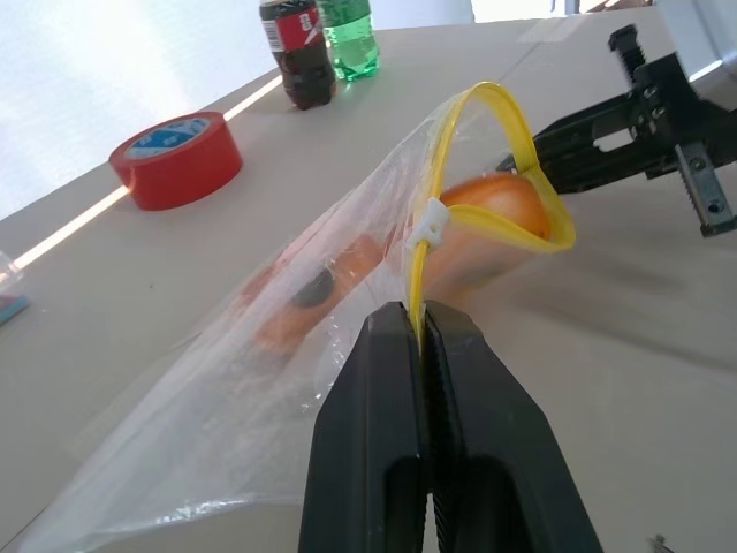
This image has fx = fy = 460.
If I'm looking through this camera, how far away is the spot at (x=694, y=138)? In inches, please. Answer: 7.1 inches
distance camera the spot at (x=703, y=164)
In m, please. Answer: 0.177 meters
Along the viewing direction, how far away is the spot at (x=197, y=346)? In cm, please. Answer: 23.5 centimeters
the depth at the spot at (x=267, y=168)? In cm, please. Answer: 40.8 centimeters
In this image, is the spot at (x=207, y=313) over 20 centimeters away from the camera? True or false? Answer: True
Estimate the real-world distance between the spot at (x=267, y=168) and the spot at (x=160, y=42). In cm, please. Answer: 42.0 centimeters
